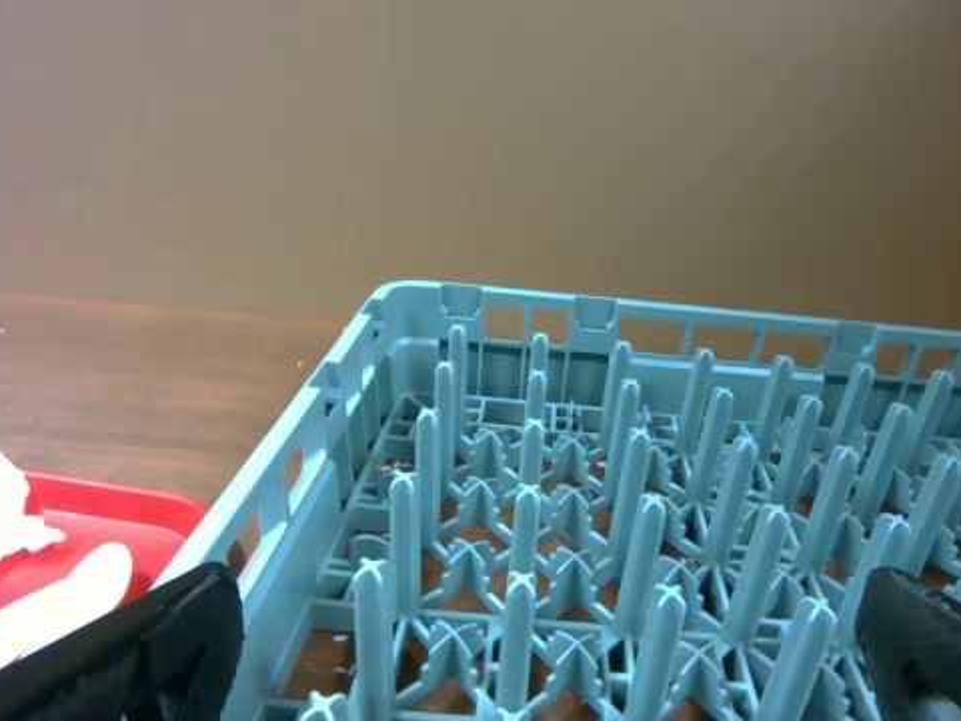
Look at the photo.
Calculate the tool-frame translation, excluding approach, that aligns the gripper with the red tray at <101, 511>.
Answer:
24.9 cm to the left and 15.3 cm down
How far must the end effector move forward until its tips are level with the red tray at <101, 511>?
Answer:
21.4 cm
